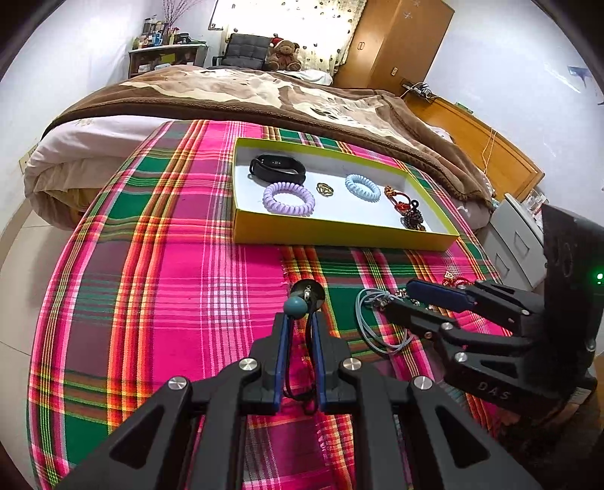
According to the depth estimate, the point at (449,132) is 48.9 in from the camera.
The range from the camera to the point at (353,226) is 7.6 in.
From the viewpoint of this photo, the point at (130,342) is 4.3 in away.
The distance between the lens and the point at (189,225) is 7.1 in.
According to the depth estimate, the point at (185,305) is 5.4 in from the camera.
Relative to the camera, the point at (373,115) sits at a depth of 47.3 in.
